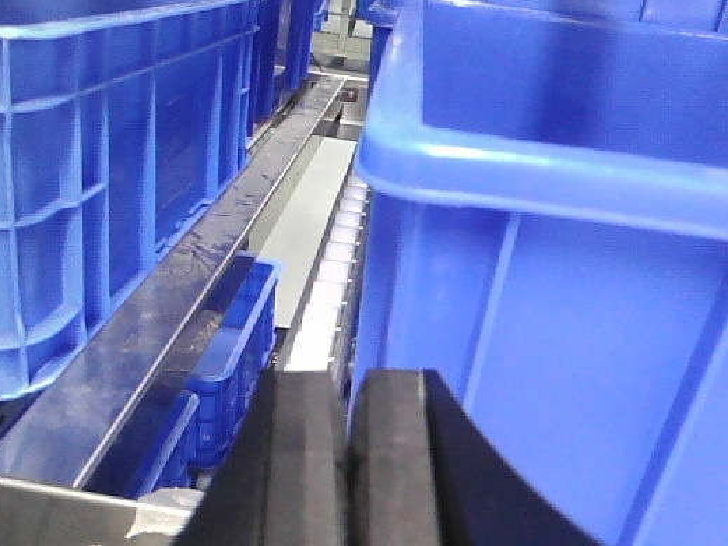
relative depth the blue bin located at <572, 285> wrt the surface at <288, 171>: -42.1 cm
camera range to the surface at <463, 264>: 21.2 cm
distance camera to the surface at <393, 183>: 19.0 cm
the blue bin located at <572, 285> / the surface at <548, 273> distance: 0.9 cm
